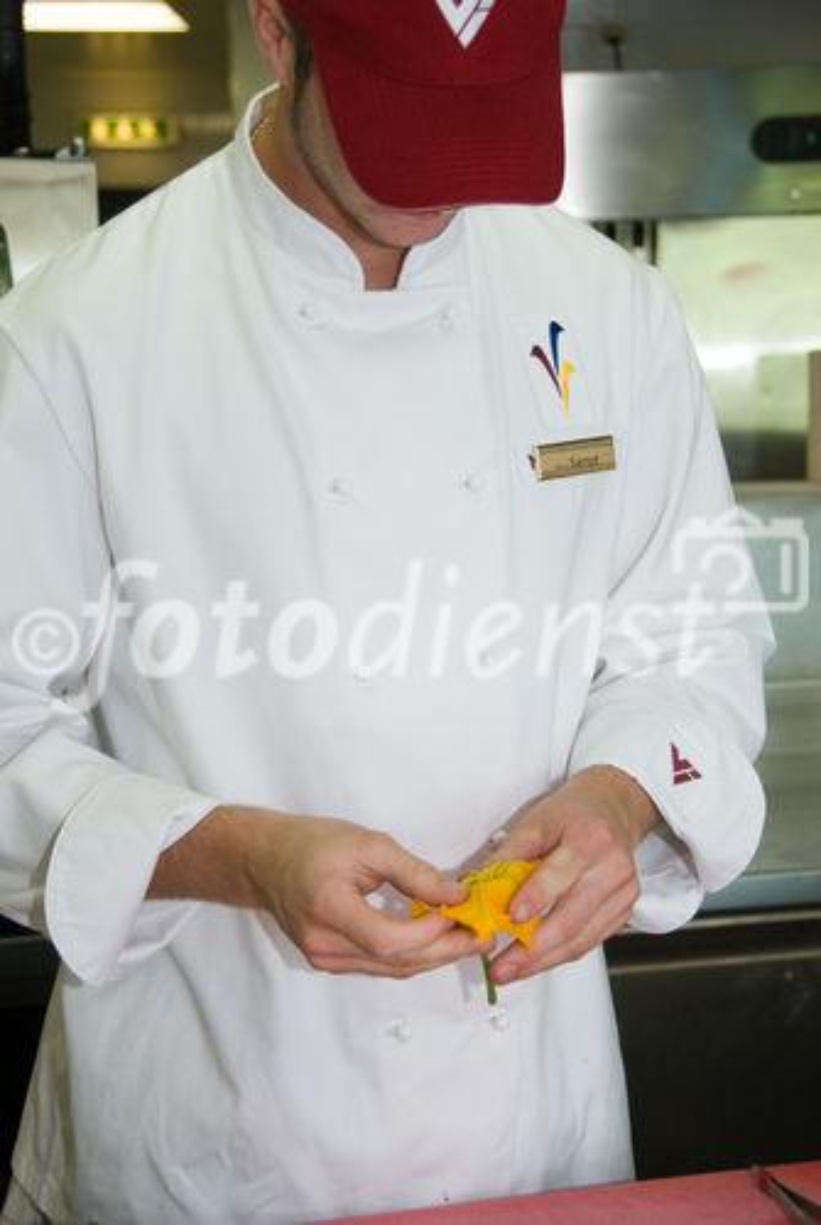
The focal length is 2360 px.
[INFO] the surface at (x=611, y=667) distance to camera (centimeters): 201
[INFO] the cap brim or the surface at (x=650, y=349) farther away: surface at (x=650, y=349)
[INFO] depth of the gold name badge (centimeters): 194
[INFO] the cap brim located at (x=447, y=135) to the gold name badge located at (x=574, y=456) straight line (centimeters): 34
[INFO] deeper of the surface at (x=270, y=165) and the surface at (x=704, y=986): surface at (x=704, y=986)
